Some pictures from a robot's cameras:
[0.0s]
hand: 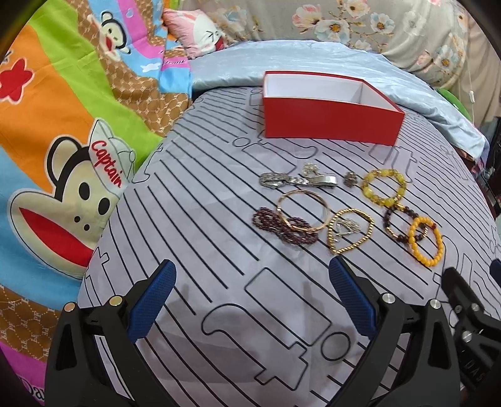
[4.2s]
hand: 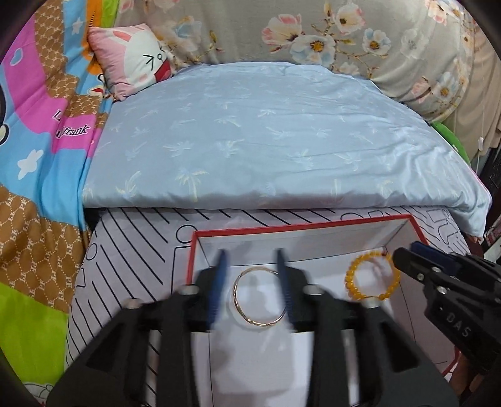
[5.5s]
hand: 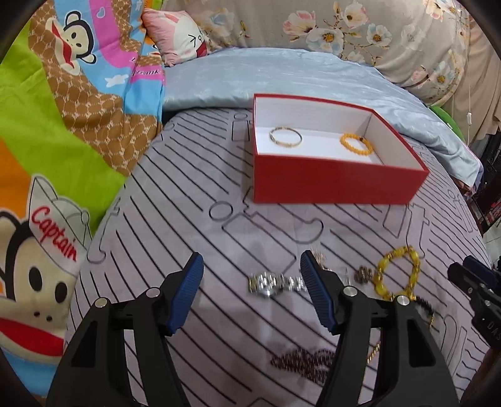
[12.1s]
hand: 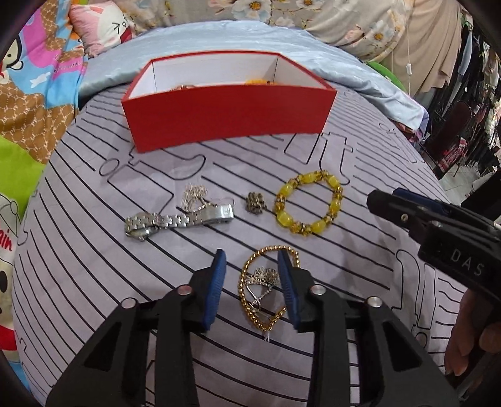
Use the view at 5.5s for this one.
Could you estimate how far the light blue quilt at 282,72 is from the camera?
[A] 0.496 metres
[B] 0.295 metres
A
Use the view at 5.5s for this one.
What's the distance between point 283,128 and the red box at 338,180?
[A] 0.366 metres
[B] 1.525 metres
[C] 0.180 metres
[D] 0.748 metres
C
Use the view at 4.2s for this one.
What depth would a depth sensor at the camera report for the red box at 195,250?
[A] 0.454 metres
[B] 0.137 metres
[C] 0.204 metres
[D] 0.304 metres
B
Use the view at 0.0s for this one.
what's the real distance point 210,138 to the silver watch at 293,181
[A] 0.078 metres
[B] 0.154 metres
B
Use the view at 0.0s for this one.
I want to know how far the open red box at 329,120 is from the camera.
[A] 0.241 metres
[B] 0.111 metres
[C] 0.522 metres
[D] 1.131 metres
A
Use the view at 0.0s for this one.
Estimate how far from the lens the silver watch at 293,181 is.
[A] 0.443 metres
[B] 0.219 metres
B
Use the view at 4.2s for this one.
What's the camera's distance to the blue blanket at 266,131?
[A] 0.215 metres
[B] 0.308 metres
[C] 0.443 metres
B
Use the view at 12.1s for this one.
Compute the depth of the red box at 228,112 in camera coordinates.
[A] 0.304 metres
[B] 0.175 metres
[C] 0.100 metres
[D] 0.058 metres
B
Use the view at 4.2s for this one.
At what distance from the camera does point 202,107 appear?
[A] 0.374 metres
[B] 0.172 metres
A
